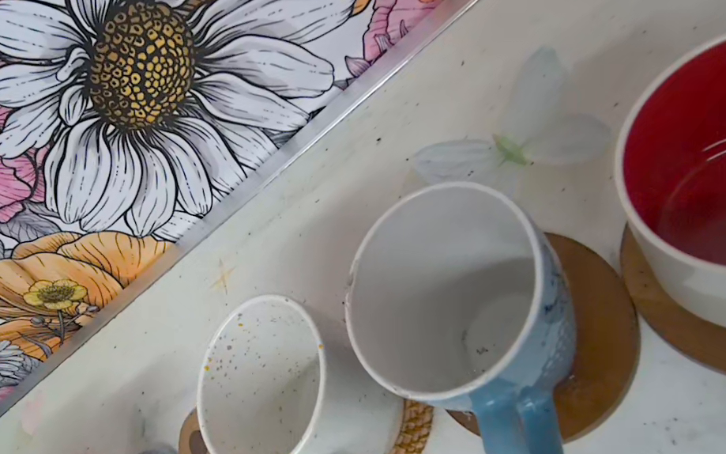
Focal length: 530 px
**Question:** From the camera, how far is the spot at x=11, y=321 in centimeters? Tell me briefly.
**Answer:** Roughly 55.5 cm from the viewpoint.

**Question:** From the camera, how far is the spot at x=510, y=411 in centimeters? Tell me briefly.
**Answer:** Roughly 19.8 cm from the viewpoint.

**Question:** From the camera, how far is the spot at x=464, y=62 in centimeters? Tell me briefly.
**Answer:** Roughly 39.5 cm from the viewpoint.

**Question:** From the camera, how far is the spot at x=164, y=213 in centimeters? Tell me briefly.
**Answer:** Roughly 51.4 cm from the viewpoint.

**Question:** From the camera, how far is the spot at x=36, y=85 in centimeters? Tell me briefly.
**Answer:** Roughly 37.6 cm from the viewpoint.

